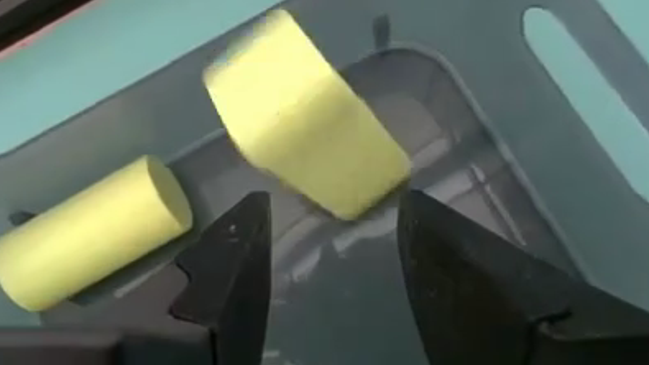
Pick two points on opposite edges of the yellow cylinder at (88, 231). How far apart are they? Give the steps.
Real span ≈ 3.0 cm
Opposite edges: (69, 198), (111, 273)
Span in the image = sqrt((111 - 69)^2 + (273 - 198)^2) = 86 px
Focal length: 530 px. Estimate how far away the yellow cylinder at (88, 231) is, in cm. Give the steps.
Distance from the camera = focal length * real span / span in the image = 530 * 3.0 / 86 = 18.5 cm
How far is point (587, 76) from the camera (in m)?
0.191
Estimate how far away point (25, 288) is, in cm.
17.9
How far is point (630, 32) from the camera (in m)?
0.192
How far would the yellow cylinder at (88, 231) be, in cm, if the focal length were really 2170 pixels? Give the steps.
Distance from the camera = focal length * real span / span in the image = 2170 * 3.0 / 86 = 75.7 cm
